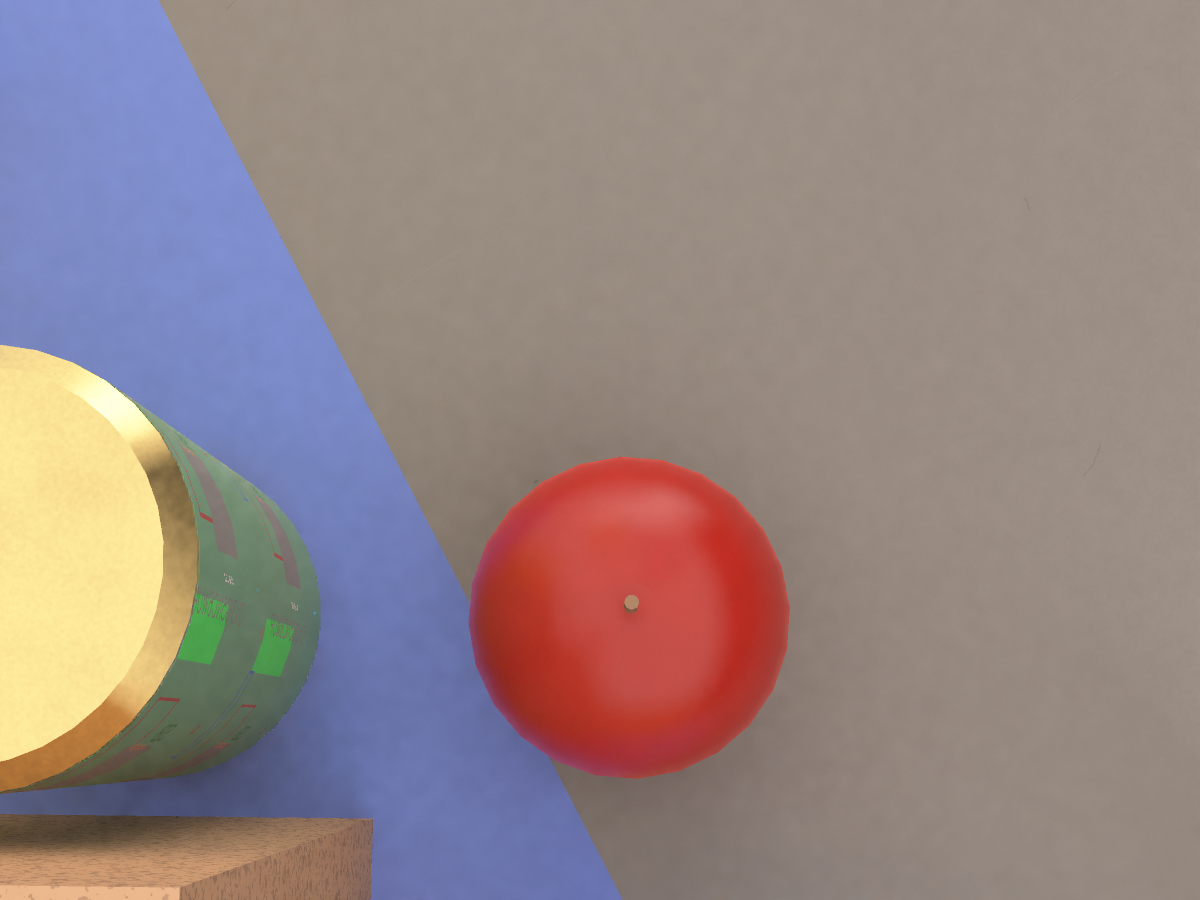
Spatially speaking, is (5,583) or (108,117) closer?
(5,583)

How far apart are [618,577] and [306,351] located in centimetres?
10.3

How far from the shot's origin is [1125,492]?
0.381 meters

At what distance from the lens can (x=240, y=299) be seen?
1.272 feet

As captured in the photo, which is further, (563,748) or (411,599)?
(411,599)

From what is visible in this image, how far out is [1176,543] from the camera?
0.379m

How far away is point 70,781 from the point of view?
0.274 meters

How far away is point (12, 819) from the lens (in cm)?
34.9

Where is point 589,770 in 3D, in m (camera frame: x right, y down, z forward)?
(-0.002, 0.061, 0.338)

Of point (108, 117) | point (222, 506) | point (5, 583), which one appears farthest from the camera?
point (108, 117)

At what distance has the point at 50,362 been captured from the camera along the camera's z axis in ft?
0.866

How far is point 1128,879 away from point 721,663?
110 millimetres

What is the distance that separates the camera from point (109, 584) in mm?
256

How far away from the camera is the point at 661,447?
383mm

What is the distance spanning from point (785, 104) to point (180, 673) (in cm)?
19.8

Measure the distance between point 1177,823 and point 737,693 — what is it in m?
0.108

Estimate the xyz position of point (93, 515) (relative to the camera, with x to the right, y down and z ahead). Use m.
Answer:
(-0.073, 0.009, 0.257)

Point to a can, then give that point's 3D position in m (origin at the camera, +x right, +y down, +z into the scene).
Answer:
(134, 590), at (-0.067, 0.020, 0.256)
